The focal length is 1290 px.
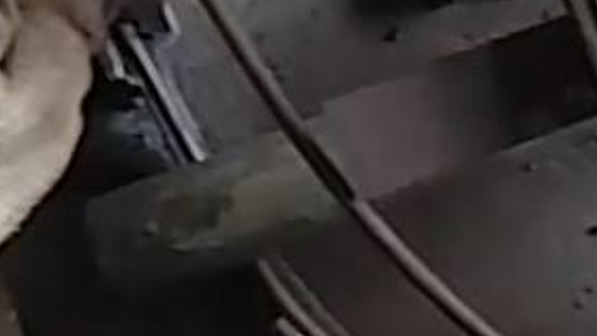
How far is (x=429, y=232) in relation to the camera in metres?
0.398

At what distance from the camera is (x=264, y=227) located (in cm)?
36.1

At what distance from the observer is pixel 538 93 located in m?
0.305

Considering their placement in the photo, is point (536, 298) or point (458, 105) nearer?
point (458, 105)

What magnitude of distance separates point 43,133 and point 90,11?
0.122ft

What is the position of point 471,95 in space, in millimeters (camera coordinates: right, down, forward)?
(41, -17, 305)

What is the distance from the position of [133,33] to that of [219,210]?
6.8 cm

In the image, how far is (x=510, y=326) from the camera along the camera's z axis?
39.0 centimetres

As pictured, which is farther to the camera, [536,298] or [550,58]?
[536,298]

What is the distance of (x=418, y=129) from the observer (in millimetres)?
306

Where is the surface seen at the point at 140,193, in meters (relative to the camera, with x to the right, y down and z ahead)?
(-0.044, 0.007, 0.368)

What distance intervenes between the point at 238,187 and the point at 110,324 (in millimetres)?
72

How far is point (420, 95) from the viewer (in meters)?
0.305

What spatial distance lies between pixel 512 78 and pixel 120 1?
11.1 centimetres

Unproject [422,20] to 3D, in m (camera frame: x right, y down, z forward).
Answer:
(0.040, -0.047, 0.409)

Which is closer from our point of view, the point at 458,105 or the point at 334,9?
the point at 458,105

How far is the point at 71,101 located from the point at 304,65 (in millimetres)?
103

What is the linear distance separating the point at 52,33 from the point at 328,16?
0.112 metres

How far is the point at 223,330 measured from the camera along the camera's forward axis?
39.7cm

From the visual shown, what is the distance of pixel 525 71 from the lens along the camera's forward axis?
0.998 ft

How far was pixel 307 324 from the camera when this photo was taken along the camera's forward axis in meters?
0.379
